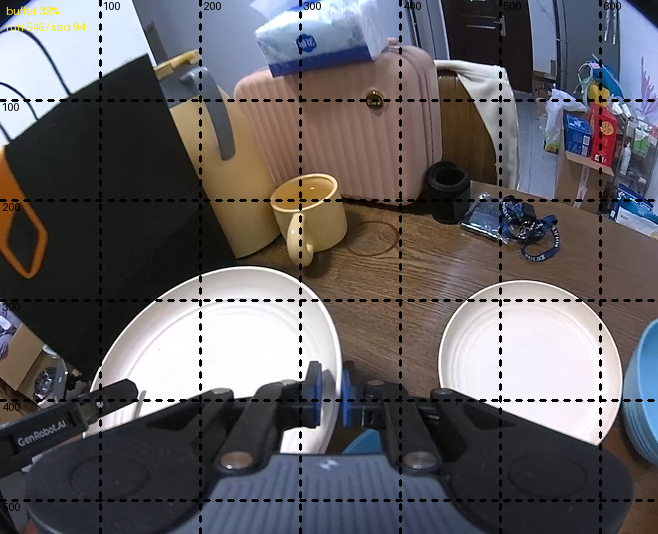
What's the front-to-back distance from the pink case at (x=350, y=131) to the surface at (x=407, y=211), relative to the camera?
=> about 6.6 cm
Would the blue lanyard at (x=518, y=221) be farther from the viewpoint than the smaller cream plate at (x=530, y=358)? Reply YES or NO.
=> YES
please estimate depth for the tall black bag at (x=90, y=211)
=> about 22.9 cm
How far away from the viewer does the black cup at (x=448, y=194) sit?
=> about 39.2 cm
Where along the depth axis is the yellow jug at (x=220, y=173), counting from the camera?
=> about 37.1 cm
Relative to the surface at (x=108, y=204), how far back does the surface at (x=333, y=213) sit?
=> about 17.2 cm
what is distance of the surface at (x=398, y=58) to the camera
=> about 31.4 cm
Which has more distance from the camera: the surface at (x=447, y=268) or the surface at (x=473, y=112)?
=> the surface at (x=473, y=112)
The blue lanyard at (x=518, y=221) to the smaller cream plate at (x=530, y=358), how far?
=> about 21.0 cm
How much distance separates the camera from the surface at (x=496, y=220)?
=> about 39.7 cm
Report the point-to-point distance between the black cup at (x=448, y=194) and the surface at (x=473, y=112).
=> about 27.8 cm
